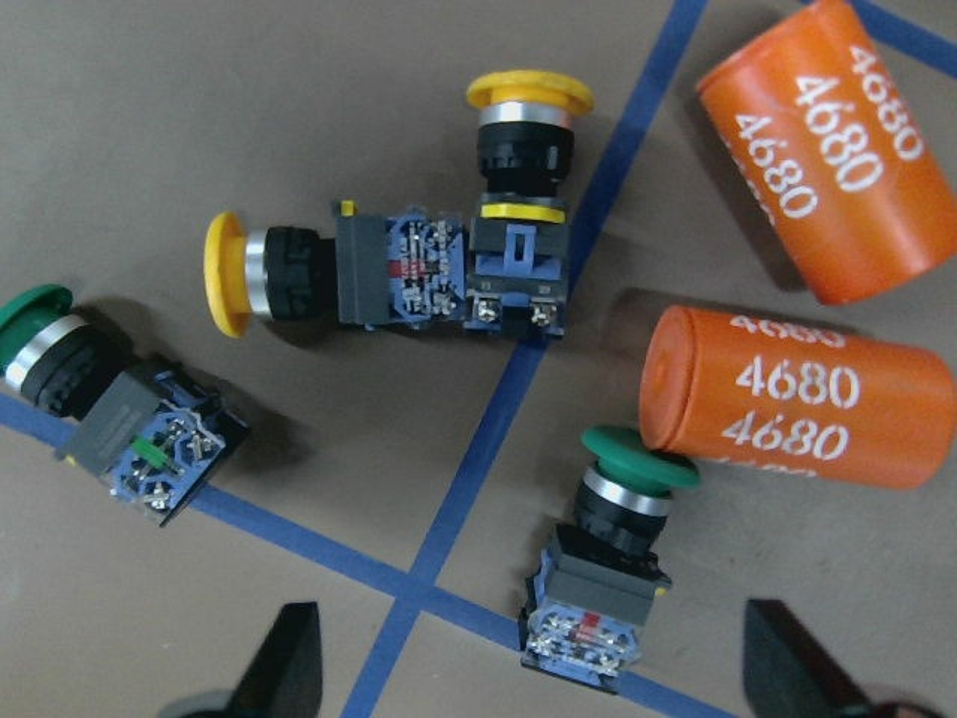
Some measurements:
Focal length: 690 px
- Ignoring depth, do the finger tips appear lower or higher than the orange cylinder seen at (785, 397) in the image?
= Lower.
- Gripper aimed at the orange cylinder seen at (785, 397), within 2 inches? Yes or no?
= No.
